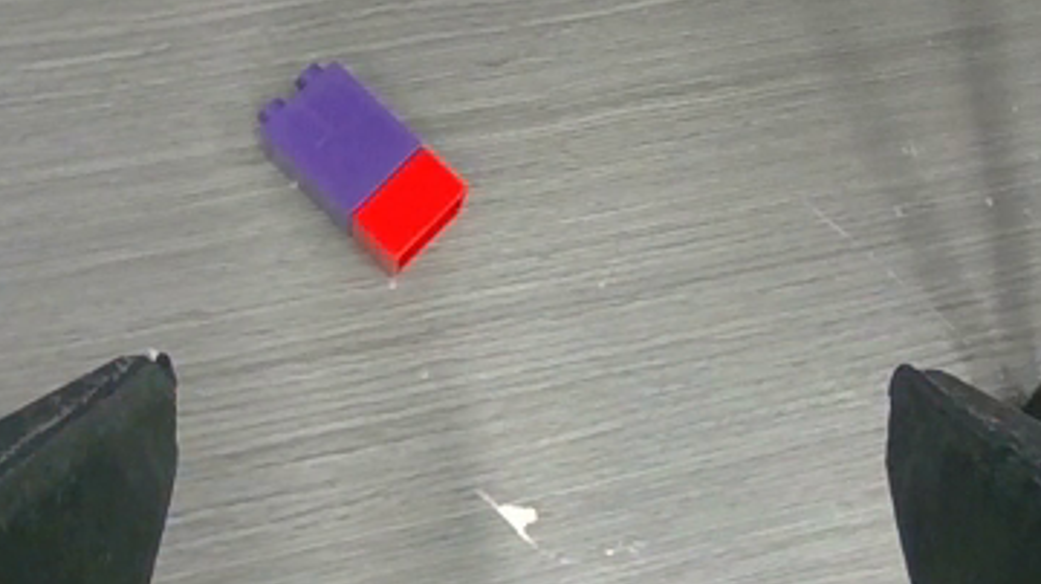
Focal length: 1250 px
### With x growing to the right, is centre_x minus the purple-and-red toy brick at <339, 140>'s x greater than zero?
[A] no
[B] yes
B

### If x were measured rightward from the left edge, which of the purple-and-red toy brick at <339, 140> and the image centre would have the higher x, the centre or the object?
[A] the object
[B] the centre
B

